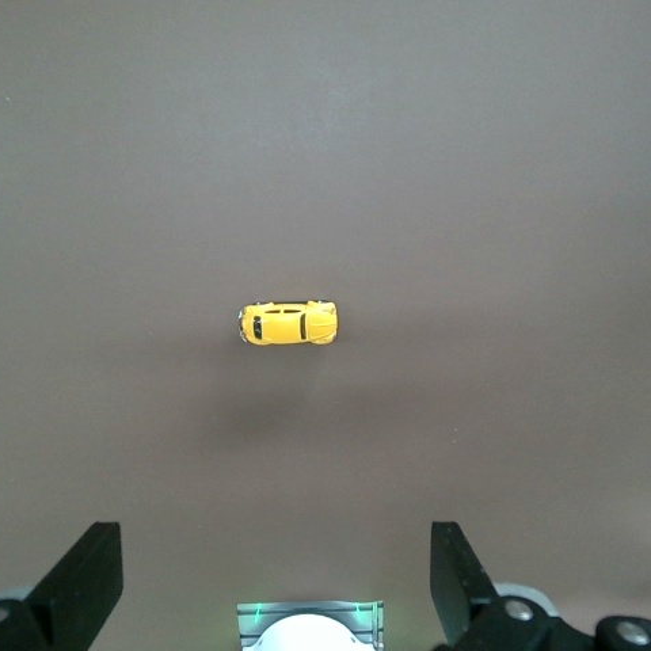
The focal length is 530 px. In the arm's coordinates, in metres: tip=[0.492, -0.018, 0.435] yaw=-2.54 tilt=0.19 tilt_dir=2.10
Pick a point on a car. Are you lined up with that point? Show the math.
Car: pixel (288, 323)
Spot straight below the gripper: (306, 279)
Offset right in the image ≈ -0.020 m
Offset up in the image ≈ -0.042 m
Image right, in the arm's axes = (cos(yaw), sin(yaw)) = (cos(-2.54), sin(-2.54)) = (-0.824, -0.566)
Image up, in the arm's axes = (-sin(yaw), cos(yaw)) = (0.566, -0.824)
Move = offset right × image right + offset up × image up = -0.020 × (-0.824, -0.566) + (-0.042) × (0.566, -0.824) = (-0.007, 0.046) m
Goal = tip + move = (0.492, -0.018) + (-0.007, 0.046) = (0.485, 0.028) m
Length of the move = √((-0.007)² + 0.046²) = 0.047 m
Lined up (within 0.02 m)? 0.047 ≥ 0.02, so no
